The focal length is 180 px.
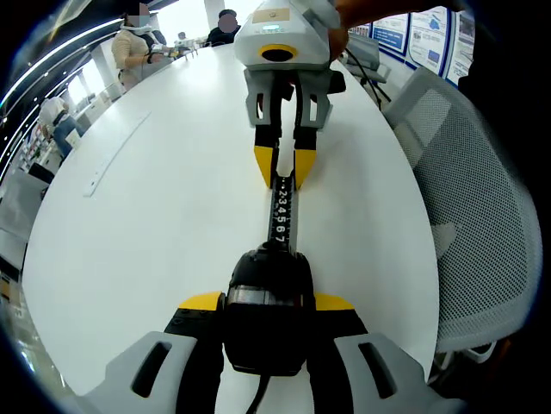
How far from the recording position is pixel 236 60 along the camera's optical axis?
571 millimetres

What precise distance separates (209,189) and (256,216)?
0.073 m

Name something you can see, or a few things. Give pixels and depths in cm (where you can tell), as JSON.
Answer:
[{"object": "grey mesh chair", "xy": [482, 216]}, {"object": "black tape measure", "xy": [268, 323], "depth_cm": 6.9}]

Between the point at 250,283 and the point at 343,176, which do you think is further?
the point at 343,176

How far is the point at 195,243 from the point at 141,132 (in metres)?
0.354

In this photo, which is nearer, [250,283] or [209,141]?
[250,283]

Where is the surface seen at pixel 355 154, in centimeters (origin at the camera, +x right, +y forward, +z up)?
(12.3, 23.9, 8.3)

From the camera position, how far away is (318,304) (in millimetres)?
91

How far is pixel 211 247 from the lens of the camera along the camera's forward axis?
0.596ft

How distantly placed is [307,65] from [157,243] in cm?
24.2

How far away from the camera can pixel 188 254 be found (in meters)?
0.178

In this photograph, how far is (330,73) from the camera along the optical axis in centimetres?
12.9

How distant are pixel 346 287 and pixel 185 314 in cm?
14.0

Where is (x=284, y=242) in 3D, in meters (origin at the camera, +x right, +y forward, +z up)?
(0.012, 0.171, -0.029)

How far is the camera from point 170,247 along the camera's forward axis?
18.3 centimetres

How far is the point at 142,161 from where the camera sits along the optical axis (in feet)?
0.879

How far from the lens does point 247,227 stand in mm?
192

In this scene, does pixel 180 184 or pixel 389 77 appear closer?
pixel 180 184
